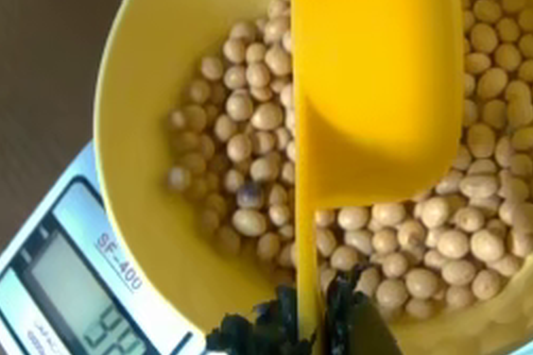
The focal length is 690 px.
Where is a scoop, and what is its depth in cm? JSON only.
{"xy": [372, 28], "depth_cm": 11.7}
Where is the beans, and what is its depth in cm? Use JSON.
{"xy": [506, 134], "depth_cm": 16.3}
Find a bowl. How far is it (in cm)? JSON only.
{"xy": [145, 49], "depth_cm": 18.0}
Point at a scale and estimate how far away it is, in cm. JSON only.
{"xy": [49, 260], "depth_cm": 22.8}
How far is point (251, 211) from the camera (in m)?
0.170
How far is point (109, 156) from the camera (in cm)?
16.5
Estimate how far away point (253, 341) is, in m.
0.083
